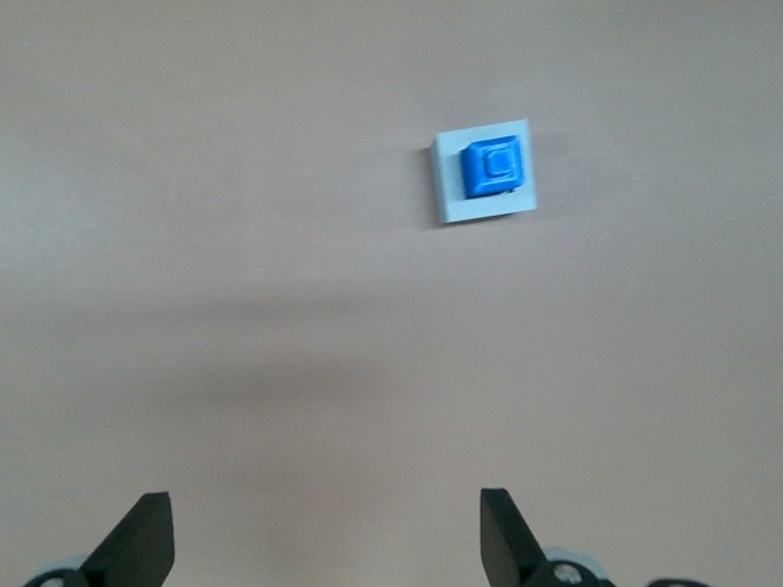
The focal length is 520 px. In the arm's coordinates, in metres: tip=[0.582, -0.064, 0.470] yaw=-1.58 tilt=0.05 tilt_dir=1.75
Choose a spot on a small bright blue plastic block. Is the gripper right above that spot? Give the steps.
Small bright blue plastic block: pixel (485, 178)
Going straight down, the gripper lands at: (376, 298)
Offset right in the image: about 0.108 m
Offset up in the image: about 0.125 m
Image right, in the arm's axes = (cos(yaw), sin(yaw)) = (cos(-1.58), sin(-1.58)) = (-0.009, -1.000)
Image up, in the arm's axes = (-sin(yaw), cos(yaw)) = (1.000, -0.009)
Move = offset right * image right + offset up * image up = 0.108 * (-0.009, -1.000) + 0.125 * (1.000, -0.009) = (0.124, -0.109) m
Target = tip + move = (0.582, -0.064) + (0.124, -0.109) = (0.706, -0.173) m
Length of the move = sqrt(0.124^2 + (-0.109)^2) = 0.165 m
Lined up (within 0.02 m)? 0.165 >= 0.02, so no
